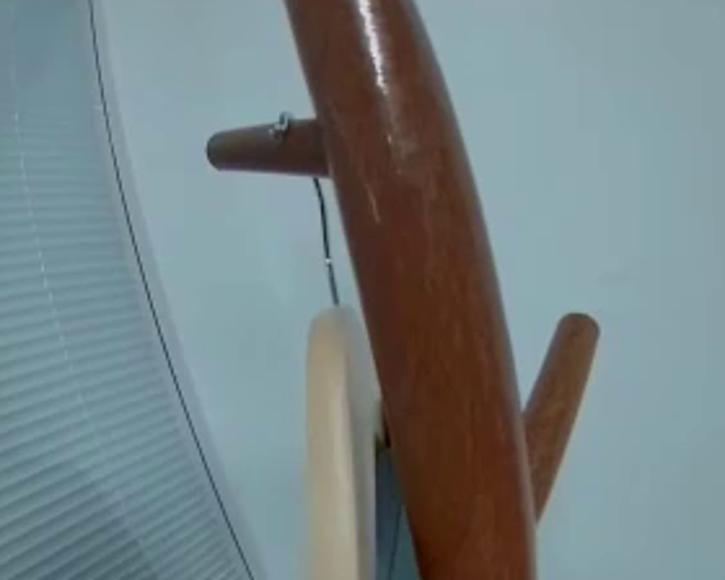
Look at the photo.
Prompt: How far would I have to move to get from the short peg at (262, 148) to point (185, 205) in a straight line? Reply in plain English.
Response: The short peg at (262, 148) and point (185, 205) sit about 62.6 cm from each other.

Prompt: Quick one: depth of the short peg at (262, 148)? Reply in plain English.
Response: The z-distance from the camera to the short peg at (262, 148) is 13.9 cm.

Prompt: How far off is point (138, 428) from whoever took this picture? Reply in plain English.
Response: The estimated depth of point (138, 428) from the camera is 52.4 cm.

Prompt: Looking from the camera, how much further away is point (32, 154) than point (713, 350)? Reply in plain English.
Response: The depth offset of point (32, 154) relative to point (713, 350) is 6.7 cm.

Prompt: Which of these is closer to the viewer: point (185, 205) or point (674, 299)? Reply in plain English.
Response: Out of point (185, 205) and point (674, 299), closest to the camera is point (674, 299).

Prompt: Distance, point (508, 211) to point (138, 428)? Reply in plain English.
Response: Point (508, 211) and point (138, 428) are 64.2 cm apart.

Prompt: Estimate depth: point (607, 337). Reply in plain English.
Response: The range from the camera to point (607, 337) is 51.0 cm.

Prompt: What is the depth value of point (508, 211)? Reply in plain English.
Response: The distance between the lens and point (508, 211) is 57.1 cm.

